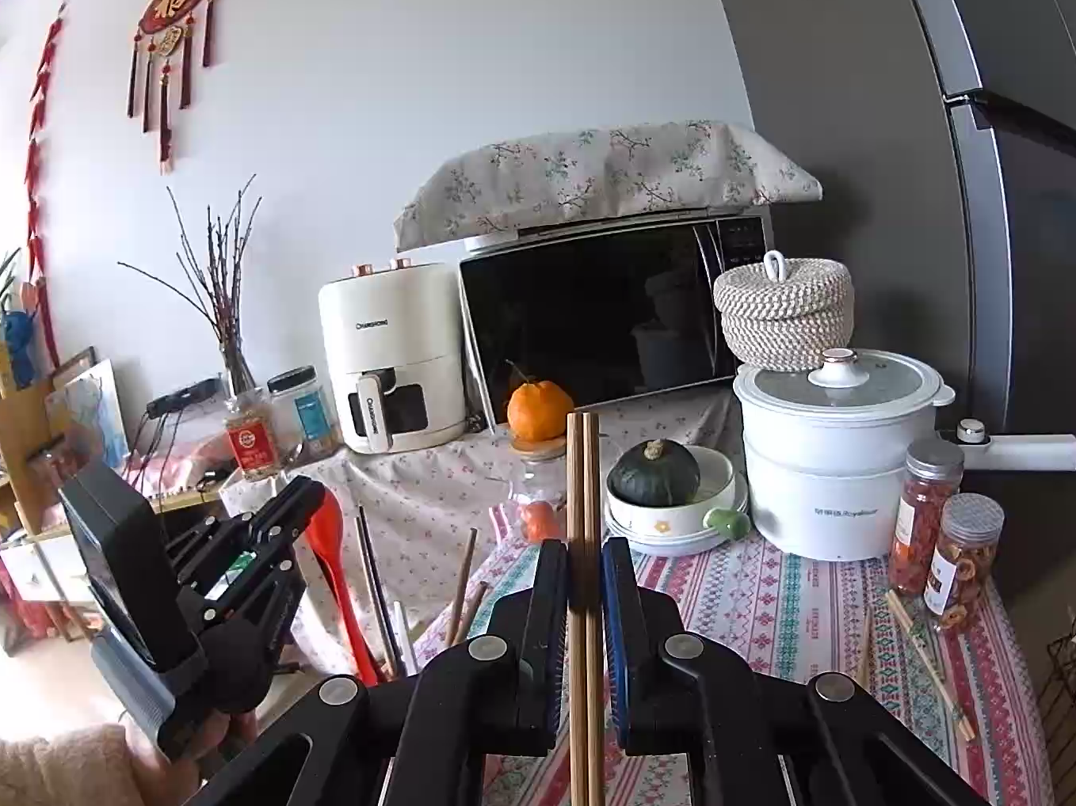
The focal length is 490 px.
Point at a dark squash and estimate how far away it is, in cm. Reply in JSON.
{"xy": [656, 473], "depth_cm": 53.3}
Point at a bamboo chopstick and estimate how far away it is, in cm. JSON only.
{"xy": [938, 681], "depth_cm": 28.0}
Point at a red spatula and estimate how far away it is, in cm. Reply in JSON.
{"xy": [326, 523], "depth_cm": 26.2}
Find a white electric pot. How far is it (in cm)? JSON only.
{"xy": [828, 434], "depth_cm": 40.1}
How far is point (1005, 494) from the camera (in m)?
0.50
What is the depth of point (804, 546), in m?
0.46
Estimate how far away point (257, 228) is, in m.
0.81
